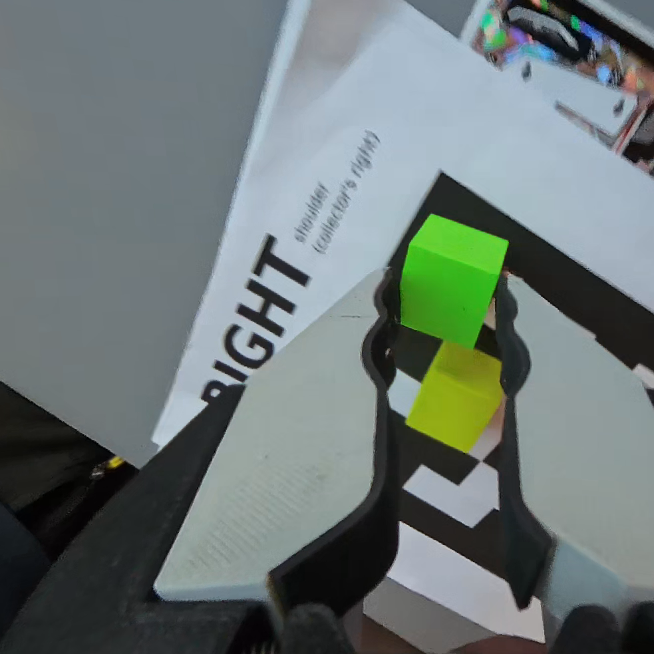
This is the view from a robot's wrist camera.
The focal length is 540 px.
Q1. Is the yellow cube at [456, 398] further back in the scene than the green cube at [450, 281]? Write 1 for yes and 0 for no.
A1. 1

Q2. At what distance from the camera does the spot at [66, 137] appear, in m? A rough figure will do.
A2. That's 0.21 m.

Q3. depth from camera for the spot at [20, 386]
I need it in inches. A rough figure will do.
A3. Roughly 12 in.

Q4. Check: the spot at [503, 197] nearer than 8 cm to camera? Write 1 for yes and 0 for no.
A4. 0

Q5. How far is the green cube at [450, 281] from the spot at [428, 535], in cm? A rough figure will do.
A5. My estimate is 16 cm.

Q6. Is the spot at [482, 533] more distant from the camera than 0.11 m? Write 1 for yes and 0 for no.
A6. 1

